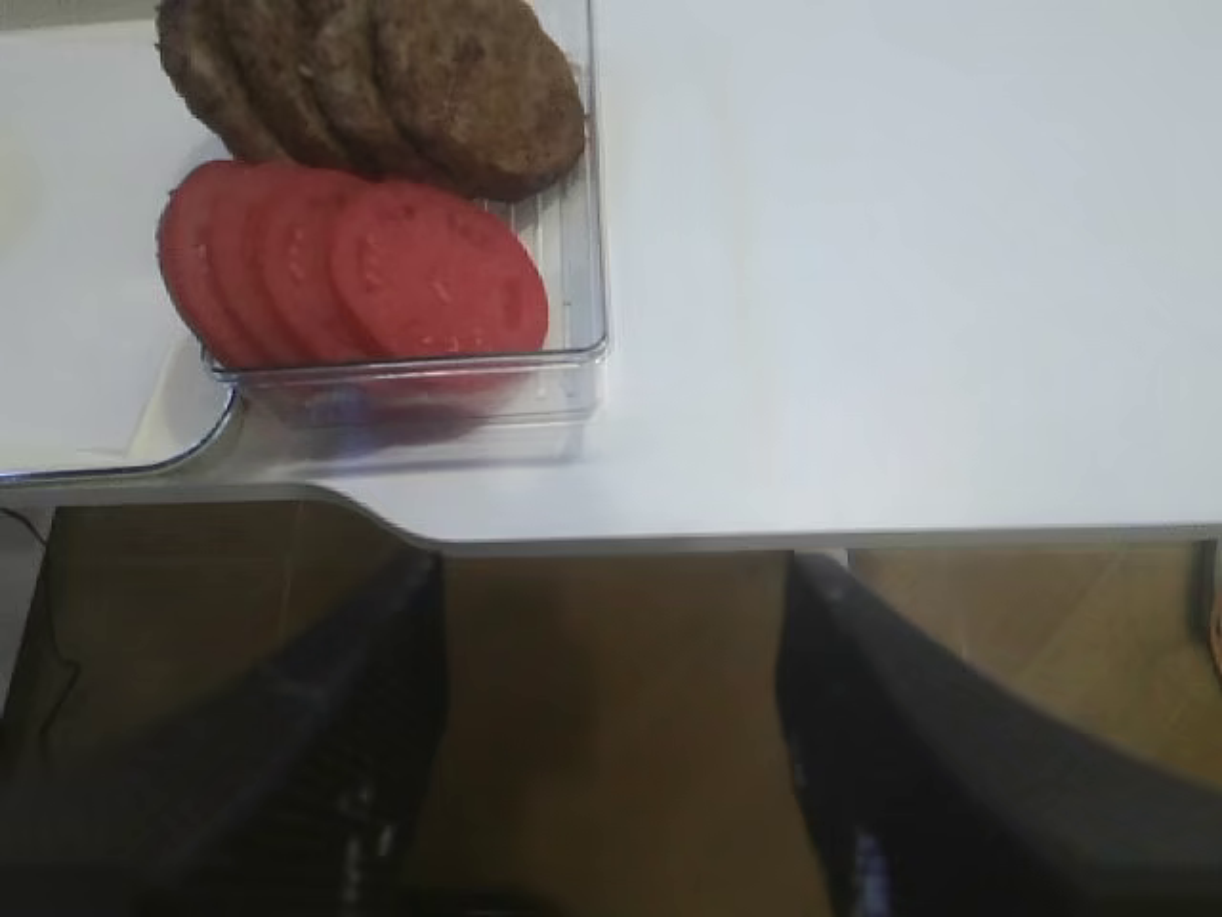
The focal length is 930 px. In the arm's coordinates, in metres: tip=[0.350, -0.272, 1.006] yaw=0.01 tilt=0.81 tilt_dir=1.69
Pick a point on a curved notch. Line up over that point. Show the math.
Curved notch: at (384, 526)
Going straight down, the gripper lands at: (706, 829)
Gap right in the picture ≈ -0.106 m
Gap up in the picture ≈ 0.082 m
Picture right, in the arm's axes = (cos(yaw), sin(yaw)) = (cos(0.01), sin(0.01)) = (1.000, 0.010)
Picture up, in the arm's axes = (-sin(yaw), cos(yaw)) = (-0.010, 1.000)
Move = gap right × picture right + gap up × picture up = -0.106 × (1.000, 0.010) + 0.082 × (-0.010, 1.000) = (-0.107, 0.081) m
New position = tip + move = (0.350, -0.272) + (-0.107, 0.081) = (0.243, -0.191) m
Length of the move = √((-0.107)² + 0.081²) = 0.134 m
Lined up already (within 0.02 m)? 0.134 ≥ 0.02, so no
